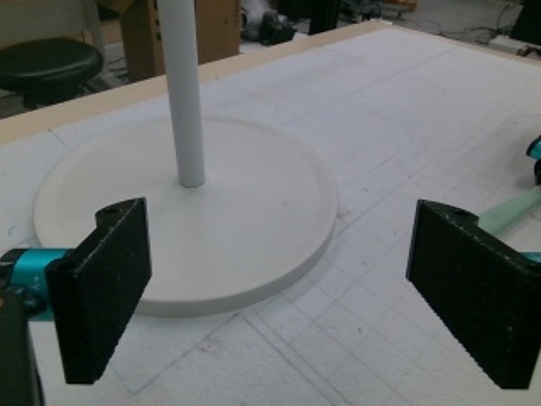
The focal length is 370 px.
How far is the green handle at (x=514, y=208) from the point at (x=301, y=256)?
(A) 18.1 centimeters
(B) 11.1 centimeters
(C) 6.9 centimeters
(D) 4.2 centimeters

A

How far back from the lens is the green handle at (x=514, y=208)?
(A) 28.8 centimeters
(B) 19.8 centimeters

A

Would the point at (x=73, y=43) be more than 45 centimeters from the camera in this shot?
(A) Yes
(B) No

A

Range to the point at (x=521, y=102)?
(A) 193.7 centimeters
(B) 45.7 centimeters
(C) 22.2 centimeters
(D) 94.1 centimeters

B

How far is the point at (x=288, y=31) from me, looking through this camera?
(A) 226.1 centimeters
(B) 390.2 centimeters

A

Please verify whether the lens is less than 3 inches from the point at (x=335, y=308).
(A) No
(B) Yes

A

